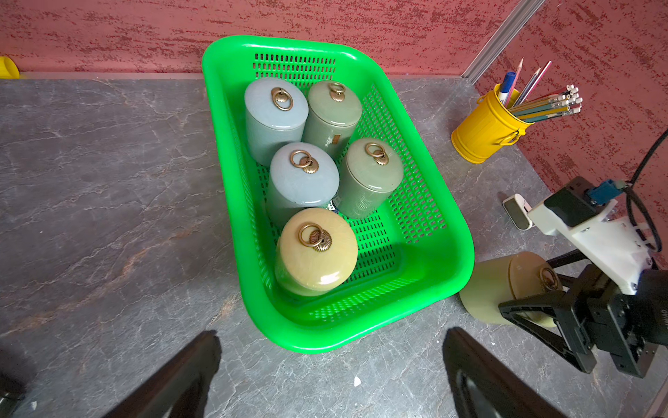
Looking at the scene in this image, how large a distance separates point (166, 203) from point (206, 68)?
161 millimetres

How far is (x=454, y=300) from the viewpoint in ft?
1.165

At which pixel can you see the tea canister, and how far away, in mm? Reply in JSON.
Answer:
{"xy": [506, 286], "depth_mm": 276}

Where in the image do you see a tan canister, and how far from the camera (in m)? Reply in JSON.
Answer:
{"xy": [316, 253], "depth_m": 0.218}

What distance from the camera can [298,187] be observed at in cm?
25.0

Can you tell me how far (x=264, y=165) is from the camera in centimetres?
35.2

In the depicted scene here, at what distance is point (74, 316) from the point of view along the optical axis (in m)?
0.226

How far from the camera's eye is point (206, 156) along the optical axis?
33.7 cm

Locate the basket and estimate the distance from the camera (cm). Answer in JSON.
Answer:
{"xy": [318, 341], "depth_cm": 18.9}

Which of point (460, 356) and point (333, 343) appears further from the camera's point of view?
point (333, 343)

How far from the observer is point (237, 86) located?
1.132ft

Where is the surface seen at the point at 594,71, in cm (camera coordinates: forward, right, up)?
(50.2, 56.8, 27.4)

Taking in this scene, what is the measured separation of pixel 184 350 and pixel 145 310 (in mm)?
225

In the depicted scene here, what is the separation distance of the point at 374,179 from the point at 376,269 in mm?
126

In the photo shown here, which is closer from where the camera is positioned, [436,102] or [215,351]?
[215,351]

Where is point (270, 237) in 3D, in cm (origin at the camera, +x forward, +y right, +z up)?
(30.9, -8.0, -3.7)

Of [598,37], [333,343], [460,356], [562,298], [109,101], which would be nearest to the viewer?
[460,356]

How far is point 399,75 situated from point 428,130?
0.531 ft

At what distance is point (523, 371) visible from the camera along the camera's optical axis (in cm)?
33.9

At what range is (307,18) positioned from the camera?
41.6cm
